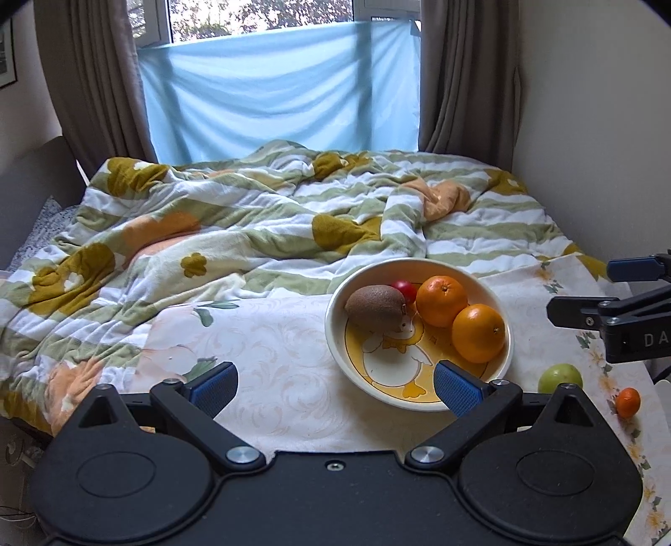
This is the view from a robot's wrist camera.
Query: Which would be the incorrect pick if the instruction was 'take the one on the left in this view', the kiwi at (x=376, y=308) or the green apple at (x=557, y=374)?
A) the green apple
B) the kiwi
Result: A
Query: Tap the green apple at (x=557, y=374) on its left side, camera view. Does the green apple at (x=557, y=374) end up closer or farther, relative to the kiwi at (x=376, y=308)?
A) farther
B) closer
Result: A
